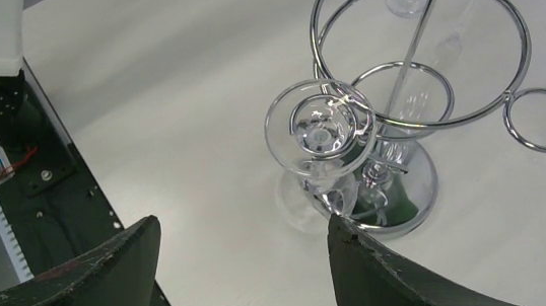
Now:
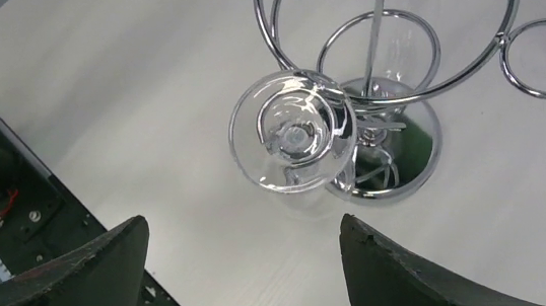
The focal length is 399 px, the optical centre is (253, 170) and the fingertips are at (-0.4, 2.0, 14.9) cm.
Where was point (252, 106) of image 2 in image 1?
[290, 101]
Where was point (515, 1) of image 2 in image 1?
[523, 68]
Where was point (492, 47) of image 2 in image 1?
[499, 101]
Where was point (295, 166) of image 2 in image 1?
[316, 159]
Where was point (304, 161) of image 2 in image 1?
[325, 156]
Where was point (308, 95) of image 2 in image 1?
[339, 103]
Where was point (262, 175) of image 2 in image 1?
[286, 162]
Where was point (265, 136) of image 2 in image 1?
[295, 128]
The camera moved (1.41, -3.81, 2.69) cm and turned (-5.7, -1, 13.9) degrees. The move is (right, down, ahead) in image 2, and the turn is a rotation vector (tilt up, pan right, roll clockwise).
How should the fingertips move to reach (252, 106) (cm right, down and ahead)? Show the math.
Match in image 1: (290, 101)
Lens distortion: small
Without the rotation = (290, 101) rotated by (5.7, 1, -13.9) degrees = (275, 52)
Disparity in y = 52 - 106 = -54 px
Pixels from centre = 52 - 170 = -118 px
Depth = (focal length · move down - pixels from centre · move ahead) / disparity = (399 · (-3.81) - (-118) · 2.69) / (-54) = (-1520.19 - (-317.42)) / (-54) = -1202.77 / (-54) = 22.3 cm
Right of the camera = (x - centre x) · depth / focal length = (252 - 253) · 22.3 / 399 = -0.1 cm
Down from the camera = (y - centre y) · depth / focal length = (106 - 170) · 22.3 / 399 = -3.6 cm
From the fingertips = (right, down, depth) - fingertips = (-0.1, -3.6, 22.3) - (-0.4, 2.0, 14.9) = (0.3, -5.6, 7.4) cm
Between the fingers? no
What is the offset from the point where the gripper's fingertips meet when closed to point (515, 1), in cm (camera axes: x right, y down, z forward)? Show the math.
Match in image 1: (523, 68)
Lens distortion: small
Without the rotation = (523, 68) rotated by (5.7, 1, -13.9) degrees = (505, -44)
Disparity in y = -44 - 1 = -45 px
Pixels from centre = -44 - 170 = -214 px
Depth = (focal length · move down - pixels from centre · move ahead) / disparity = (399 · (-3.81) - (-214) · 2.69) / (-45) = (-1520.19 - (-575.66)) / (-45) = -944.53 / (-45) = 21.0 cm
Right of the camera ≈ 14.0 cm
Down from the camera ≈ -9.0 cm
From the fingertips = (right, down, depth) - fingertips = (14.0, -9.0, 21.0) - (-0.4, 2.0, 14.9) = (14.4, -11.0, 6.1) cm
Between the fingers? no
